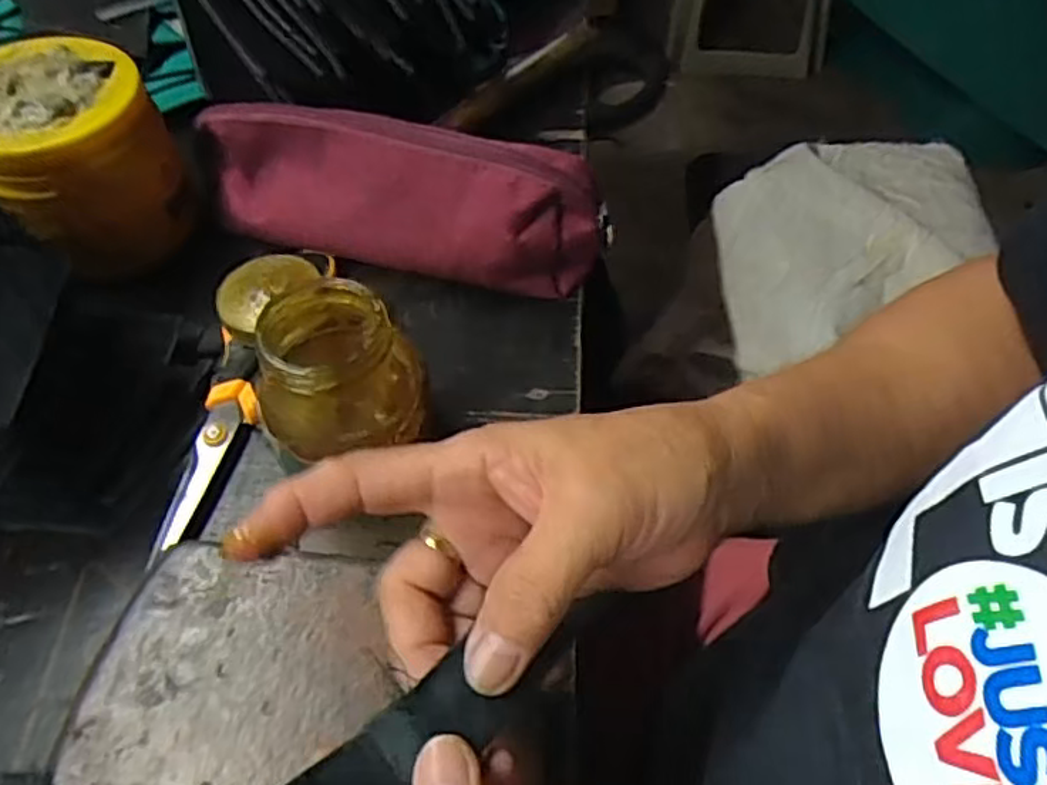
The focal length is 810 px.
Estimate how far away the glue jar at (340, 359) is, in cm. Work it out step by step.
Edge pixels: (328, 276), (328, 458)
True size ≈ 7.7 cm
Size in the image = 458 - 276 = 182 px
Depth = focal length · true size / size in the image = 810 · 7.7 / 182 = 34.3 cm
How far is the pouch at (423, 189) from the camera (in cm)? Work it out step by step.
Edge pixels: (208, 158), (600, 230)
True size ≈ 20.4 cm
Size in the image = √((600 - 208)² + (230 - 158)²) = 399 px
Depth = focal length · true size / size in the image = 810 · 20.4 / 399 = 41.4 cm
